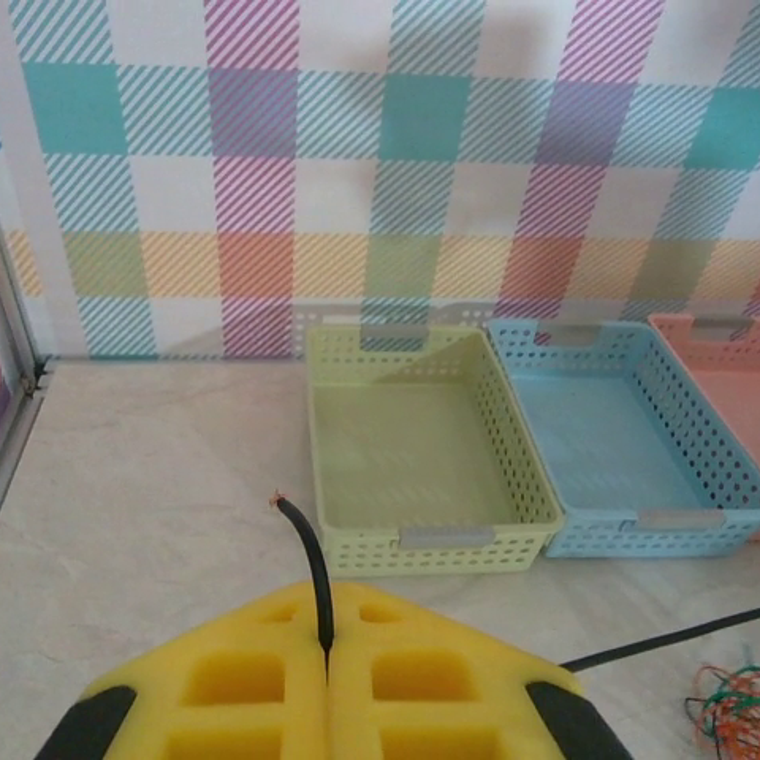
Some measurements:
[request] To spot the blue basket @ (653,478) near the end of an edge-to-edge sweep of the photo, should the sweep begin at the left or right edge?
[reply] Left
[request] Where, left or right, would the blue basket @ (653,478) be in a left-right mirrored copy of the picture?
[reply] Left
